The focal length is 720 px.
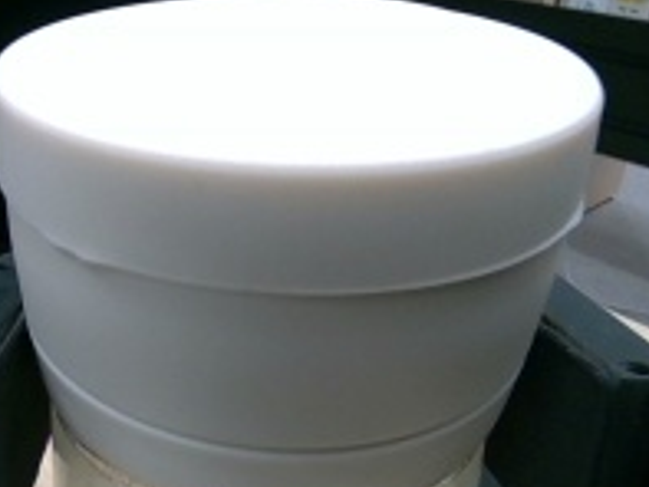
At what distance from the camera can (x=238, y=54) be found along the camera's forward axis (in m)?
0.072

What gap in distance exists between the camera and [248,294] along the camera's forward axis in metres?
0.055

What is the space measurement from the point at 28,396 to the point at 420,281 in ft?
0.162

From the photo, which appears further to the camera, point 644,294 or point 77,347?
point 644,294

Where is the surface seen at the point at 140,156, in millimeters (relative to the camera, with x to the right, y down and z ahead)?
(-14, -6, 51)

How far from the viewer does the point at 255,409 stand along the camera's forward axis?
61 mm

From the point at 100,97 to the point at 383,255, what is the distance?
0.088ft

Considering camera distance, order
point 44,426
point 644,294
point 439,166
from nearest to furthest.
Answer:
point 439,166, point 44,426, point 644,294

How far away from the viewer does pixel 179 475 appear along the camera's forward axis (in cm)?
6.6

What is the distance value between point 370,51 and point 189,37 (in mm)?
19

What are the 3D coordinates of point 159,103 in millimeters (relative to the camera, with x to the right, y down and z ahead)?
(-14, -12, 59)

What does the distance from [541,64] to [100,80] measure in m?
0.043

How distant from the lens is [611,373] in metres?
0.078

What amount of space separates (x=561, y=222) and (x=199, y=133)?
0.033 metres

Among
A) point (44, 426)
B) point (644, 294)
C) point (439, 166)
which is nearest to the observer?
point (439, 166)

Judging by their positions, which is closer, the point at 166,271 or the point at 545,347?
the point at 166,271

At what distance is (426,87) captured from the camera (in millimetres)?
67

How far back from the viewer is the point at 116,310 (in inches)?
2.31

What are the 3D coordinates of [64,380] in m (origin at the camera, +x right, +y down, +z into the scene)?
(-0.026, 0.014, 0.068)

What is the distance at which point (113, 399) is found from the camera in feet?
0.211

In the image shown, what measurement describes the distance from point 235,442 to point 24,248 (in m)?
0.027

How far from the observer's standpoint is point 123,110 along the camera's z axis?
0.186ft

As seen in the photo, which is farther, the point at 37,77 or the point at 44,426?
the point at 44,426
